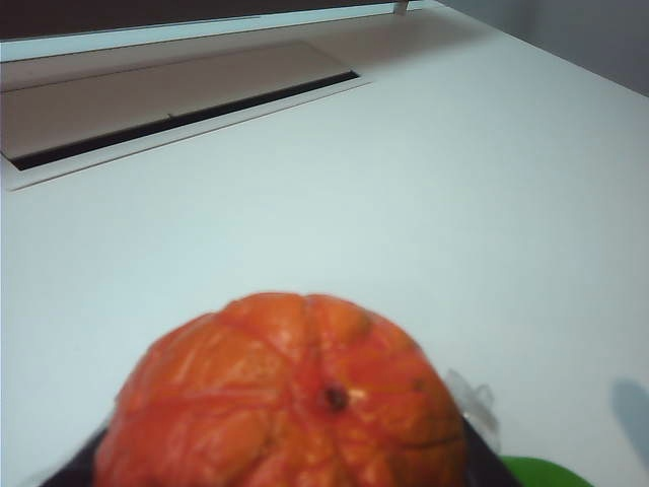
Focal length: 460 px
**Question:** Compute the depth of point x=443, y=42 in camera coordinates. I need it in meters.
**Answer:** The camera is 0.721m from point x=443, y=42.

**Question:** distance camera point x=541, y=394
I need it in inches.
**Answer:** Approximately 9.8in.

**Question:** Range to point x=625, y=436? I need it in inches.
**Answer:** Roughly 9.5in from the viewpoint.

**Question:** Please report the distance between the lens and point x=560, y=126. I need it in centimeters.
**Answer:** About 56.8cm.

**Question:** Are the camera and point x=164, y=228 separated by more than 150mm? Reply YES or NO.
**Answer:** YES

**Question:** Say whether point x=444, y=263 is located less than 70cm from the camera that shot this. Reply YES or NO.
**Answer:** YES

